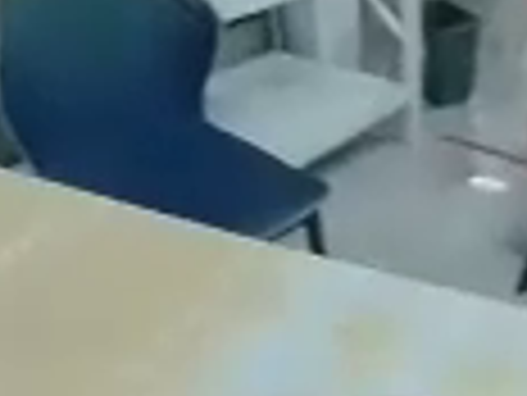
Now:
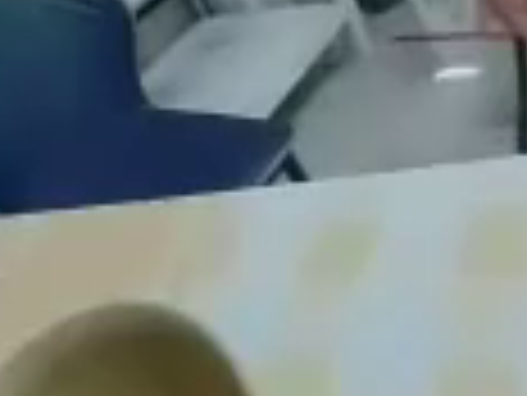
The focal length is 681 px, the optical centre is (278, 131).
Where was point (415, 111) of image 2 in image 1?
[438, 210]
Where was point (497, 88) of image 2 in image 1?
[519, 215]
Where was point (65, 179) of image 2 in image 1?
[105, 157]
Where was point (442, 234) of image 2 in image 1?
[447, 352]
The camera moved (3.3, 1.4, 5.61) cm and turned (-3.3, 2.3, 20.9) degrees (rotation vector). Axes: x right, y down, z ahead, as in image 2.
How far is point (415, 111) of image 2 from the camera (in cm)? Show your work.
Same point in image 1: (438, 210)
Lens distortion: small
Corrected for the turn = (438, 210) rotated by (3.3, -2.3, -20.9) degrees = (420, 114)
Disparity in x = 420 - 415 = 5 px, too small to triangulate
Depth: about 175.2 cm
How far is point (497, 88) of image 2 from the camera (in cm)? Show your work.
Same point in image 1: (519, 215)
Lens distortion: too large to triangulate
Depth: about 168.5 cm
